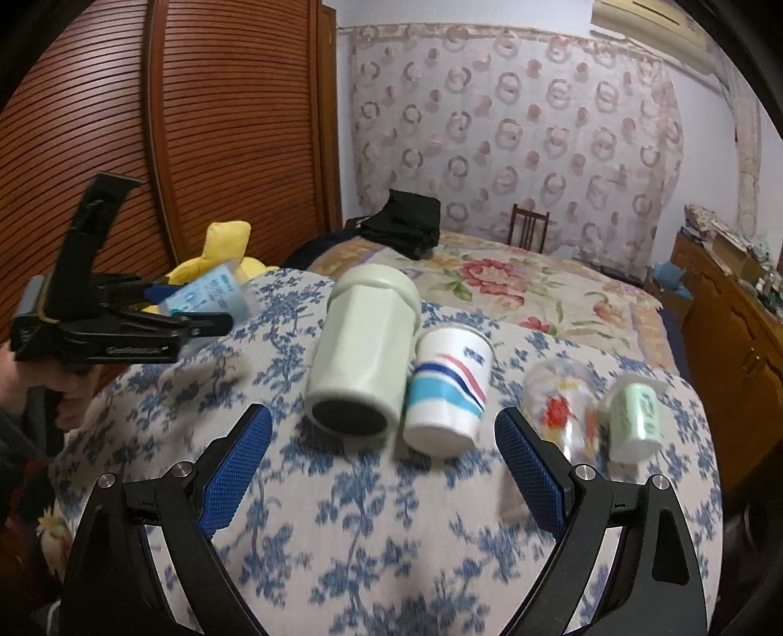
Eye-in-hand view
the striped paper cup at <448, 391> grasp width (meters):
0.058
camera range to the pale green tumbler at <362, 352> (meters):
0.204
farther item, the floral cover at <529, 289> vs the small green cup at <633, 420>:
floral cover
